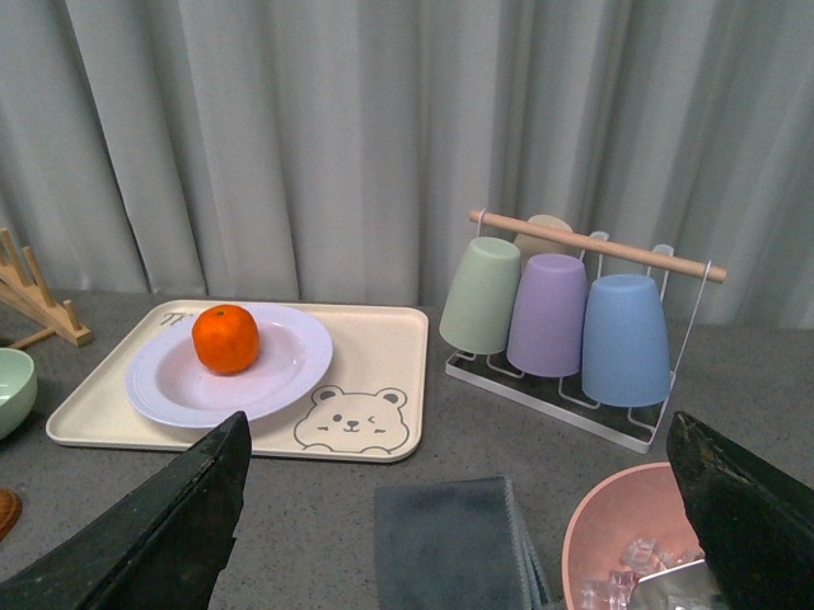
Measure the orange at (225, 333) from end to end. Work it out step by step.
True span ≈ 8.1 cm
Edges: (218, 305), (235, 373)
Span in the image = sqrt((235 - 218)^2 + (373 - 305)^2) = 70 px
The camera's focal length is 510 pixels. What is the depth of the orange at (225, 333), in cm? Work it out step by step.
Distance = focal length * true span / span in the image = 510 * 8.1 / 70 = 59.0 cm
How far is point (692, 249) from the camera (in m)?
0.69
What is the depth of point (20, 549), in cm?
40.5
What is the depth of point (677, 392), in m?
0.57
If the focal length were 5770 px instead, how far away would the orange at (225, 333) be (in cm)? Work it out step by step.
Distance = focal length * true span / span in the image = 5770 * 8.1 / 70 = 667.7 cm
